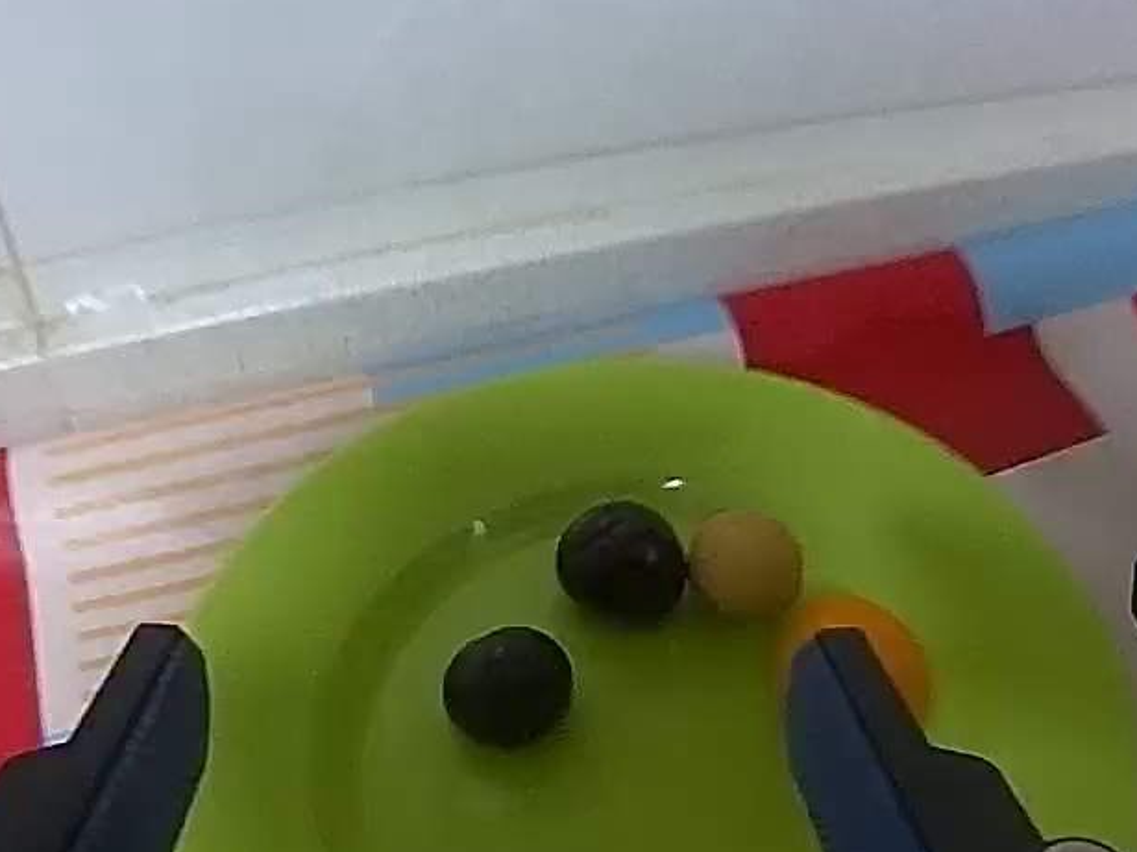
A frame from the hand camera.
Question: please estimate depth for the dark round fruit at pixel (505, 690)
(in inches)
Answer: 9.1 in

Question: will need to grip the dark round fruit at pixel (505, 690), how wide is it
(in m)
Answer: 0.027 m

